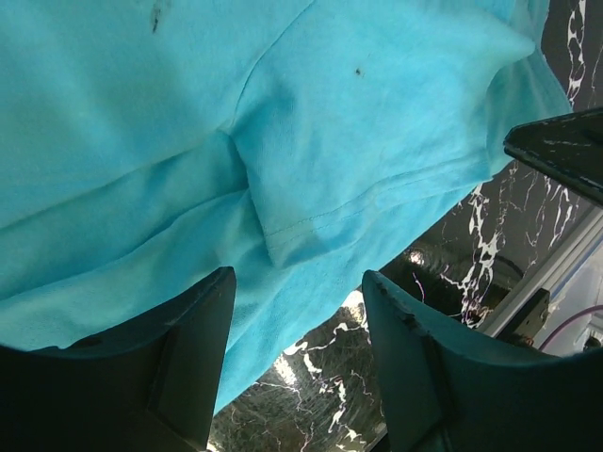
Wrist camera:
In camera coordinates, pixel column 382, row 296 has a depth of 119 mm.
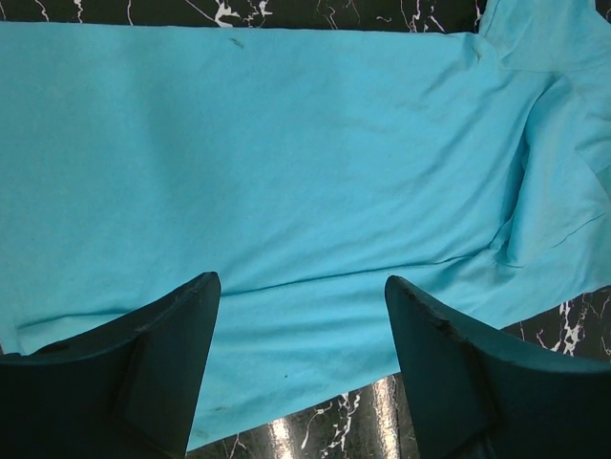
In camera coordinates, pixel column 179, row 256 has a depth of 263 mm.
